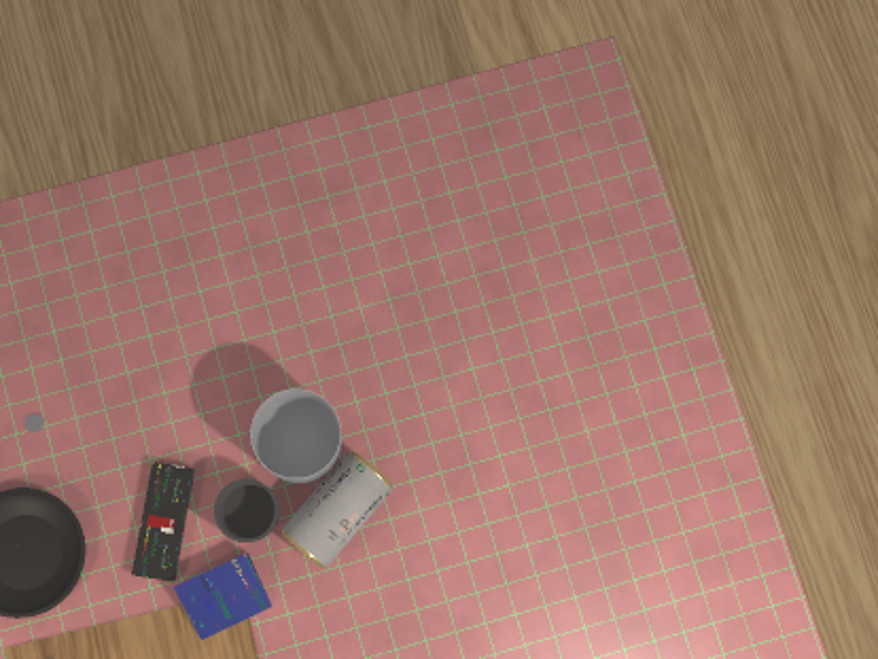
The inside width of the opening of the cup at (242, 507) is 6 centimetres.
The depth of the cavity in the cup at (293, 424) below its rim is 9 centimetres.
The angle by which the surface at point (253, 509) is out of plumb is 90°.
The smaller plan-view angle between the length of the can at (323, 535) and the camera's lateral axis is 50°.
